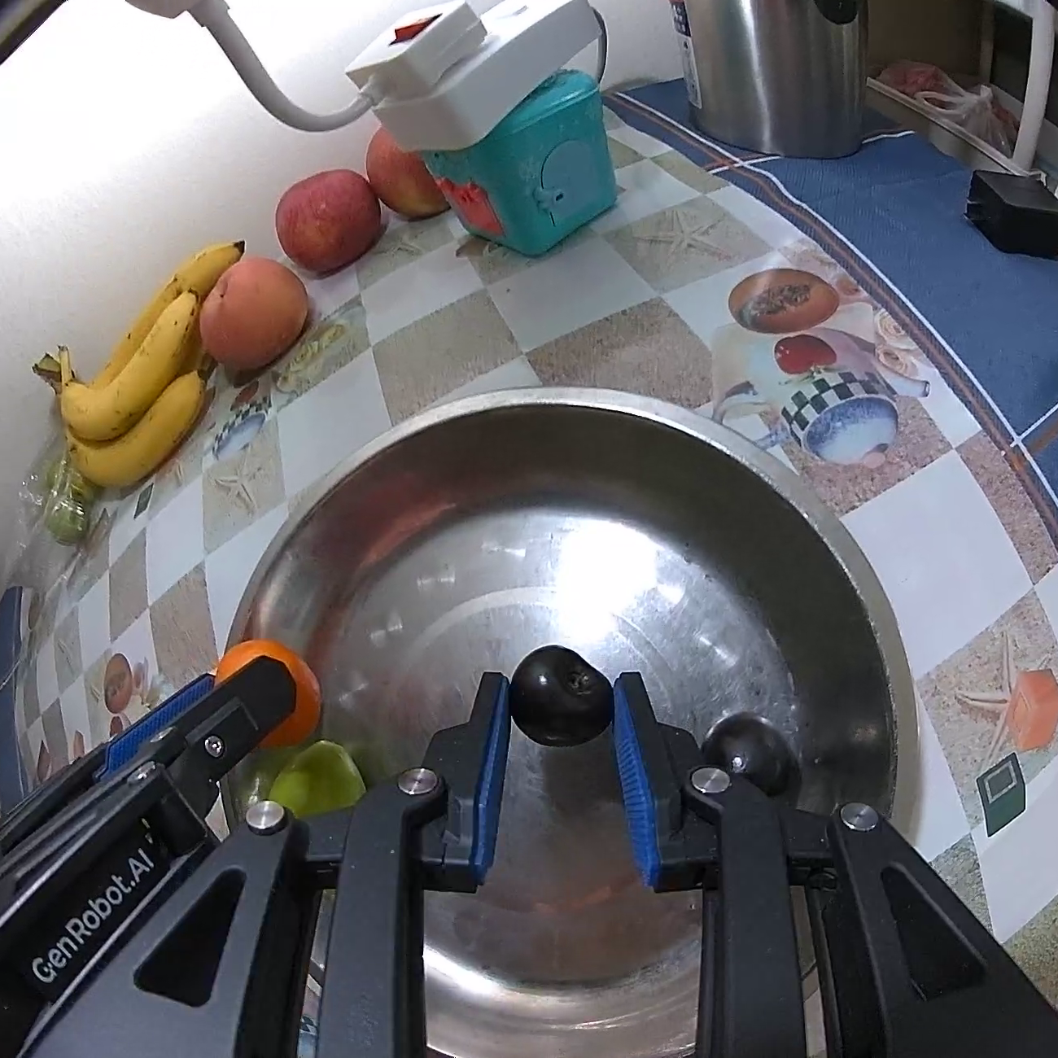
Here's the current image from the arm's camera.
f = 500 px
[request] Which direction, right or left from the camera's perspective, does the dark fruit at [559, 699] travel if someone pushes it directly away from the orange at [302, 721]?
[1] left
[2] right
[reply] 2
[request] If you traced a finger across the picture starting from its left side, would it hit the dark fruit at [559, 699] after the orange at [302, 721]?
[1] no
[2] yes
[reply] 2
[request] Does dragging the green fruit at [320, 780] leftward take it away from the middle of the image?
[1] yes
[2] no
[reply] 1
